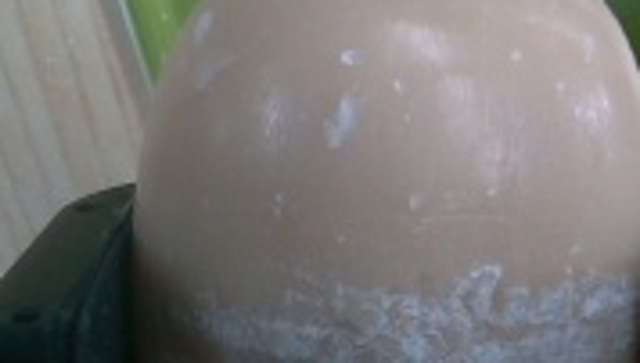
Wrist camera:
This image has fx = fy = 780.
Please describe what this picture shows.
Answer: The picture is a blurry close-up of a smooth, rounded tan object with whitish marks on its surface, beside a dark piece at the left edge, with a pale wood-like surface and a strip of green behind.
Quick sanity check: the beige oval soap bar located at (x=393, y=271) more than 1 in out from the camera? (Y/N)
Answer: Y
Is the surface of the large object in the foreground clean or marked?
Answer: The surface is marked with whitish residue and specks.
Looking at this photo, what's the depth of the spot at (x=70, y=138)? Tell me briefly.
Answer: Roughly 6.4 in from the viewpoint.
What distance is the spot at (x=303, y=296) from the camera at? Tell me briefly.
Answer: Approximately 2.6 in.
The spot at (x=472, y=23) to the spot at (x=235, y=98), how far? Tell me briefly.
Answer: 0.8 in
